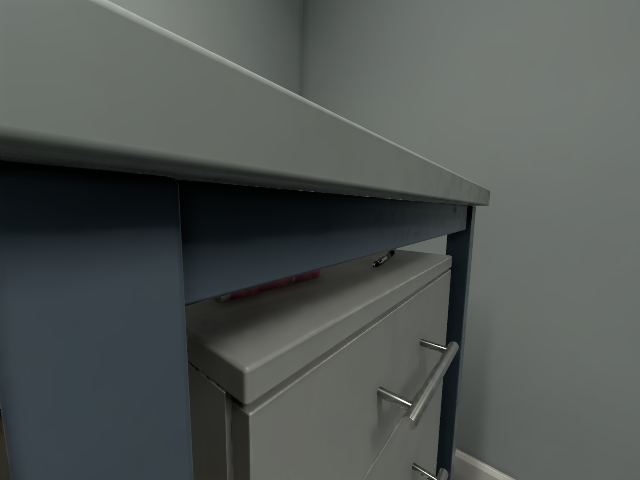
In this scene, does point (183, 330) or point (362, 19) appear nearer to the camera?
point (183, 330)

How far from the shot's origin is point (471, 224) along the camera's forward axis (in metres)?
0.481

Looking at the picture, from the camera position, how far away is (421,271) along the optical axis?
34.6cm

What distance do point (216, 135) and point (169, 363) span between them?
0.071 m

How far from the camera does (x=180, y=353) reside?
85 millimetres

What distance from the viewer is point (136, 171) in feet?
0.231

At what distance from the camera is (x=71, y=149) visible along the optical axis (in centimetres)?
4.7

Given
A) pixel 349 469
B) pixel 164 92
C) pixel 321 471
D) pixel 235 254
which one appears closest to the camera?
pixel 164 92

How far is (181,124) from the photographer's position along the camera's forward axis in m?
0.061

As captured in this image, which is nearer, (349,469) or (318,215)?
(318,215)

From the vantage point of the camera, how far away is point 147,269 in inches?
2.97

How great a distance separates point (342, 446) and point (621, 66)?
874 millimetres

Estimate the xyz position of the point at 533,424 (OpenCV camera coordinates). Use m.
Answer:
(0.564, 0.487, 0.691)

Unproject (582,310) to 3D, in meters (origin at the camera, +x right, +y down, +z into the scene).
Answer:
(0.616, 0.165, 0.613)

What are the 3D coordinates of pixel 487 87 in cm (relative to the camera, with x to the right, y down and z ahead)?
(44.3, -40.3, 69.1)

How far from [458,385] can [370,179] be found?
0.565 metres

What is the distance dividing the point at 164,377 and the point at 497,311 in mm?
848

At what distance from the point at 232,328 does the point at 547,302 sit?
79.2cm

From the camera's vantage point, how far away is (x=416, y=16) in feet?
2.579

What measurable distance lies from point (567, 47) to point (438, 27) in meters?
0.323

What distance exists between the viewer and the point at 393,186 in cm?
15.4

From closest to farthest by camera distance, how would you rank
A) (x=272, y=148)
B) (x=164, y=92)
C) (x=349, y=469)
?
1. (x=164, y=92)
2. (x=272, y=148)
3. (x=349, y=469)
